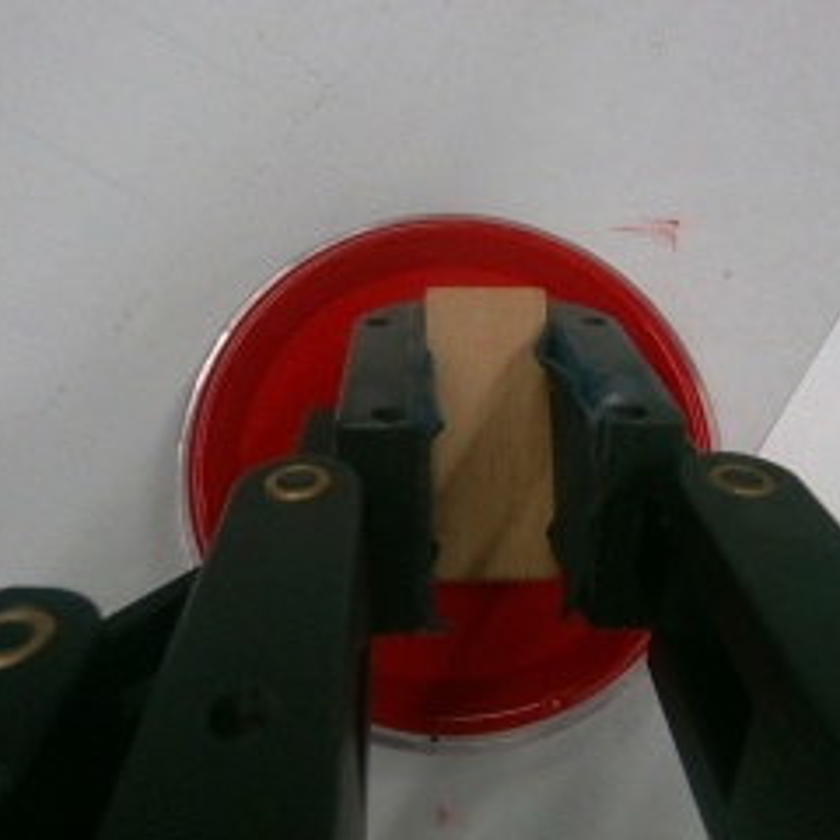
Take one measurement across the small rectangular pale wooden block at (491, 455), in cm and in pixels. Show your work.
Actual size ≈ 3.8 cm
Opposite edges: (485, 290), (497, 580)
Size in the image = √((497 - 485)² + (580 - 290)²) = 290 px
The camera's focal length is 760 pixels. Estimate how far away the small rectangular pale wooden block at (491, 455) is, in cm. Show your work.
Distance = focal length · actual size / size in the image = 760 · 3.8 / 290 = 10.0 cm
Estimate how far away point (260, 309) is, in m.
0.11
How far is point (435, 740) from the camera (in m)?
0.10
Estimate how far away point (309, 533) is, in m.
0.07
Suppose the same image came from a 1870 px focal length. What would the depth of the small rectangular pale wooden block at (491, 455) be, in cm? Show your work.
Distance = focal length · actual size / size in the image = 1870 · 3.8 / 290 = 24.5 cm
